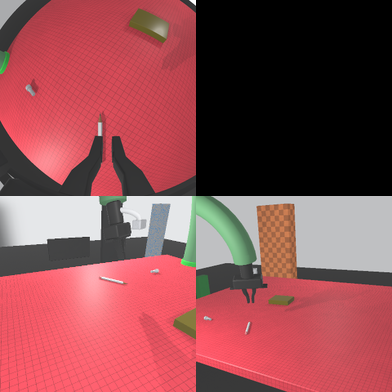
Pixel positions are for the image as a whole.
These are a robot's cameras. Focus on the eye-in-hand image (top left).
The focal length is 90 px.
| the spot at (54, 58) depth (from camera) | 19.8 centimetres |
| the box at pixel (150, 25) depth (from camera) | 15.6 centimetres |
| the bolt at pixel (30, 89) depth (from camera) | 18.9 centimetres |
| the spot at (148, 42) depth (from camera) | 17.5 centimetres |
